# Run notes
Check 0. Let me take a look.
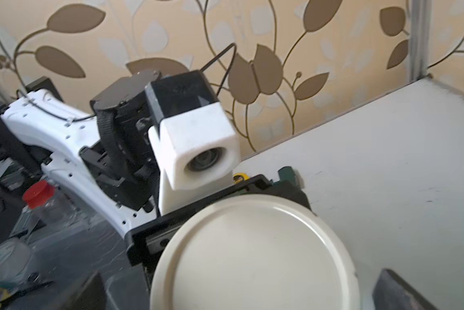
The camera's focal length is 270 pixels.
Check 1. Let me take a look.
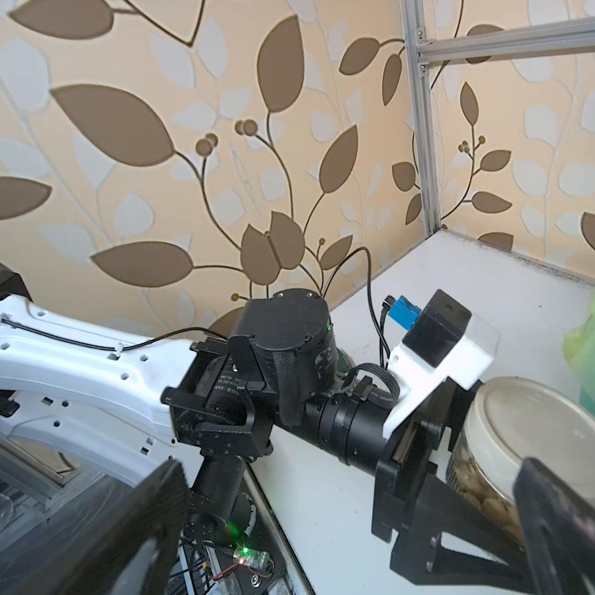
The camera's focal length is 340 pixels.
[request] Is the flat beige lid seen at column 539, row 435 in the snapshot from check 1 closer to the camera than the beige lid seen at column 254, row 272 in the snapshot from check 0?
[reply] no
